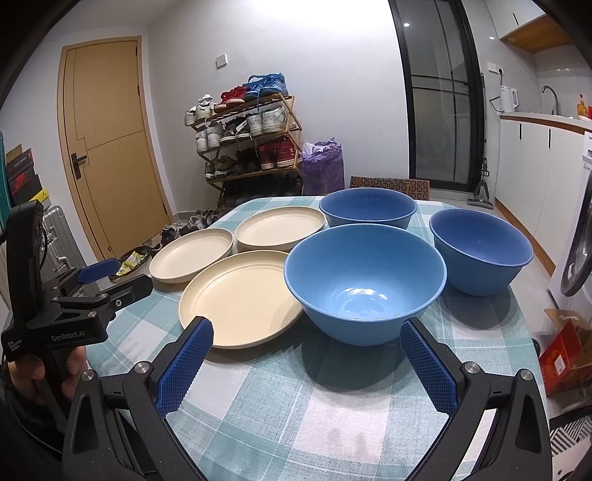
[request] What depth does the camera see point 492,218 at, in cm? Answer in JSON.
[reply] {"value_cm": 28.2}
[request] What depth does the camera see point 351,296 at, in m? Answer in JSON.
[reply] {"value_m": 0.288}
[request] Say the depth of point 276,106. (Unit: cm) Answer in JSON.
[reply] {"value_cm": 114.5}
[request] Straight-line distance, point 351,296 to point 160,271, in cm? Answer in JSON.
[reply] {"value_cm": 38.6}
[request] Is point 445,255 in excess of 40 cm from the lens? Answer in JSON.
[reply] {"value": false}
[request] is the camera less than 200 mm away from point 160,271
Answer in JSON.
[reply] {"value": false}
